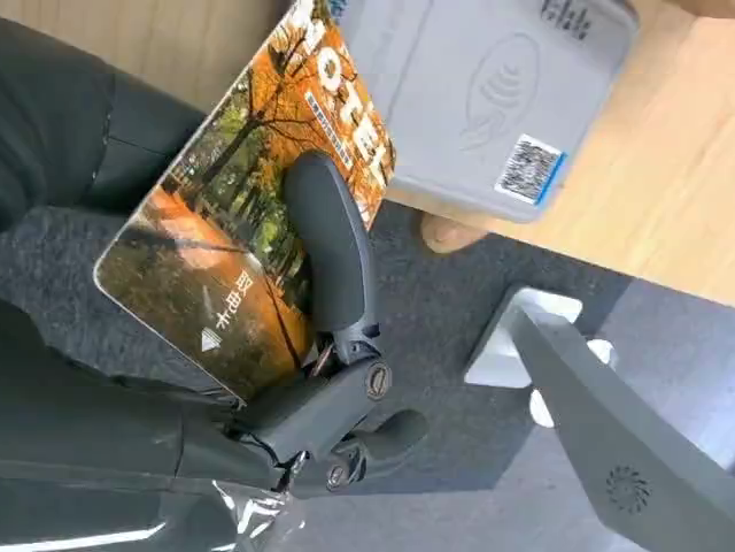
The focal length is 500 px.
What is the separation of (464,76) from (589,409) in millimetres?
1134

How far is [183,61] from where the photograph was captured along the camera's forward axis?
0.543 ft

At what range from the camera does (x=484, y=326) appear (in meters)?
1.422

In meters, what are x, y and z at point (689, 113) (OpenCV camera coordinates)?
(0.162, -0.082, 0.258)

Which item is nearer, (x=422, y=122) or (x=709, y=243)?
(x=422, y=122)

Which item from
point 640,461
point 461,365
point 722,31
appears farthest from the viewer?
point 461,365

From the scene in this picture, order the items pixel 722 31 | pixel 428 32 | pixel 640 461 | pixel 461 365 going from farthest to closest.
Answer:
pixel 461 365 > pixel 640 461 > pixel 722 31 > pixel 428 32

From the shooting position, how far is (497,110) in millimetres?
174

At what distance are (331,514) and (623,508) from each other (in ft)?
3.157

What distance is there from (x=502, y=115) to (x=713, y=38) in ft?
0.471

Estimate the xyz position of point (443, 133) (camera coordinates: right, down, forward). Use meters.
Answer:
(0.026, -0.048, 0.171)

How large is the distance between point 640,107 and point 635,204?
5.5 cm

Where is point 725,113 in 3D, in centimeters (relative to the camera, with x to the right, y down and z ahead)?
(18.6, -8.5, 26.8)

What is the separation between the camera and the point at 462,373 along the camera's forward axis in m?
1.500

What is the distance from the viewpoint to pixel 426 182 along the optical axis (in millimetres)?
178

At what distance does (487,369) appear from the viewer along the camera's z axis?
1.463 m

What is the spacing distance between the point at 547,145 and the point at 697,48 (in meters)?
0.116

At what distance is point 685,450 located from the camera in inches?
41.25

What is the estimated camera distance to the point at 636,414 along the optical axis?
111.3cm

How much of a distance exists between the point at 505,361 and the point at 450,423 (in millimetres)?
303

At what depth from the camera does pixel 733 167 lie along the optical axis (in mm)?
294

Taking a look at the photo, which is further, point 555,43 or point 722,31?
point 722,31

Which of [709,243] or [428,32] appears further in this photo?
[709,243]
